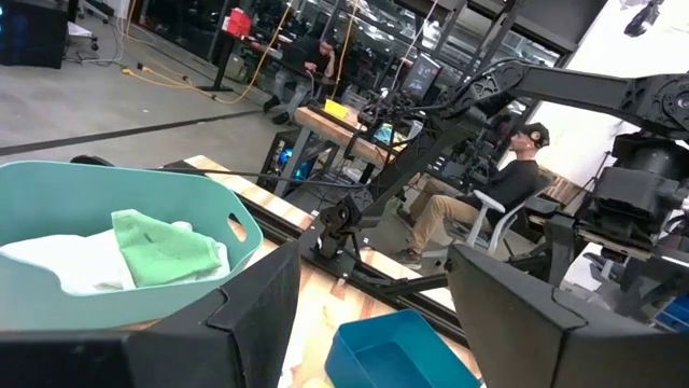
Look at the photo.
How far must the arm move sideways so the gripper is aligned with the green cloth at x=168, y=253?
The arm's lateral step to align the jaws with the green cloth at x=168, y=253 is 0.237 m left.

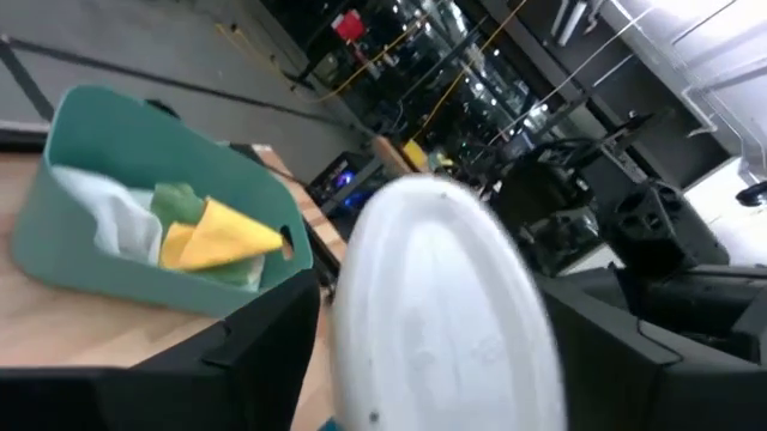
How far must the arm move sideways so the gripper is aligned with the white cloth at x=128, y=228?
The arm's lateral step to align the jaws with the white cloth at x=128, y=228 is 0.258 m left.

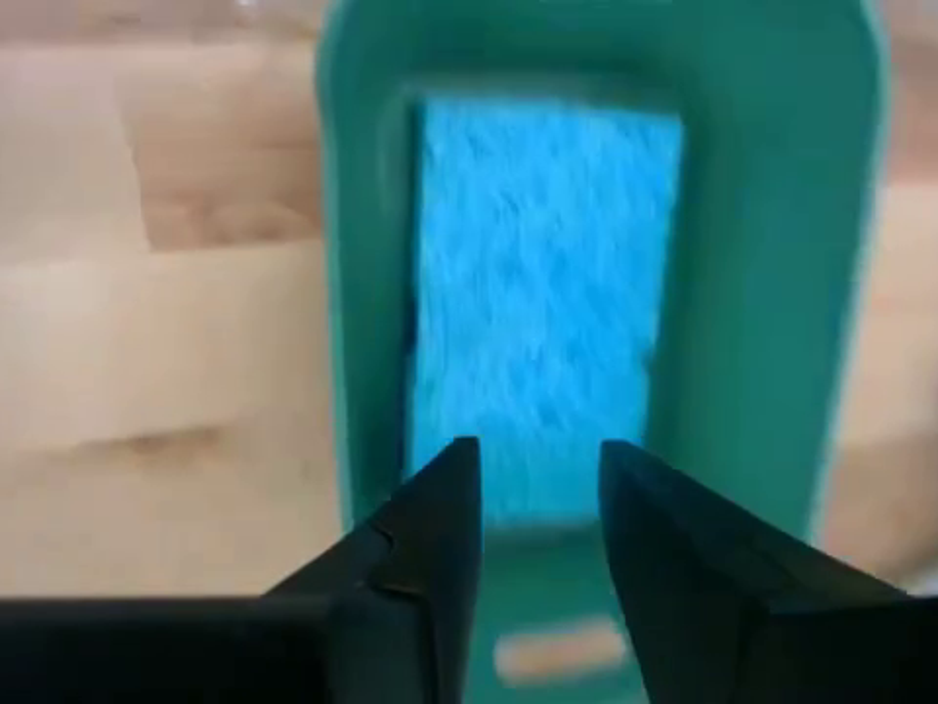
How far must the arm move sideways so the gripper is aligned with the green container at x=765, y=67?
The arm's lateral step to align the jaws with the green container at x=765, y=67 is 0.045 m right.

